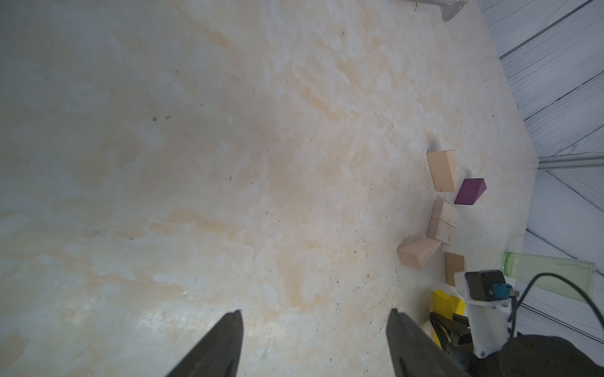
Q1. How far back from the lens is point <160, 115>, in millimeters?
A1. 143 millimetres or so.

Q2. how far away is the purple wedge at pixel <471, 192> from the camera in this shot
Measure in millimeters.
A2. Roughly 371 millimetres from the viewpoint.

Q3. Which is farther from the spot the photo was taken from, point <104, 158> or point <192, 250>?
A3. point <192, 250>

